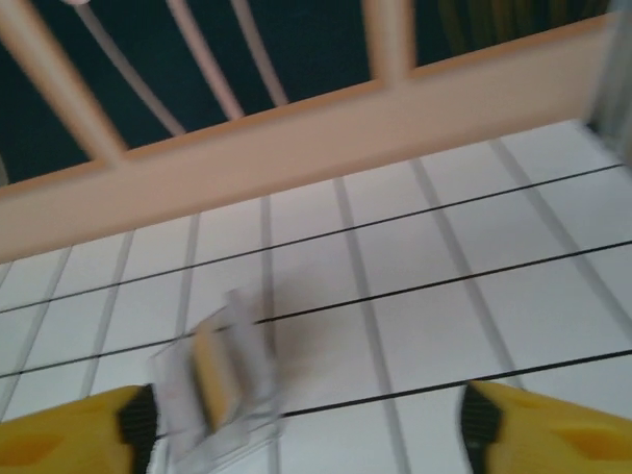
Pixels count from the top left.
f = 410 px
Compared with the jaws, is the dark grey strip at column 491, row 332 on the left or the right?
right
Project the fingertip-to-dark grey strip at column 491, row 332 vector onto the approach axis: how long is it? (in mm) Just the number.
220
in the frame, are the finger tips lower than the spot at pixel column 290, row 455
no
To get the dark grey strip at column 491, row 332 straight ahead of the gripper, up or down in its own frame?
down
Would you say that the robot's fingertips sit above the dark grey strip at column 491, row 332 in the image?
no
